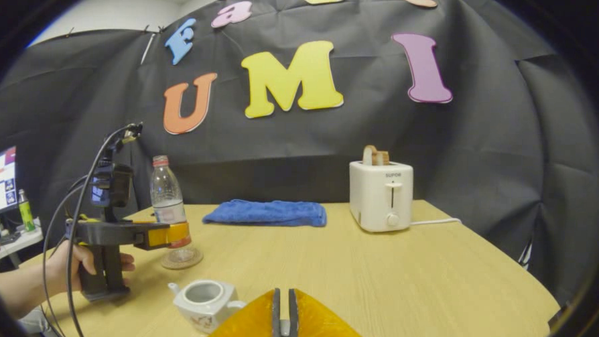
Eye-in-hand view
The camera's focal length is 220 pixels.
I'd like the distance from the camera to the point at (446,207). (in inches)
22.9 in
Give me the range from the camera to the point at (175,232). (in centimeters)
28.8 cm
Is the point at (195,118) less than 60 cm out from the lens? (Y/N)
N
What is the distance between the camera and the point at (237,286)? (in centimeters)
26.2 cm
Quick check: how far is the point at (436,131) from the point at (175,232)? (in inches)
29.0 in
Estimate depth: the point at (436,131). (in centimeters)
56.4 cm
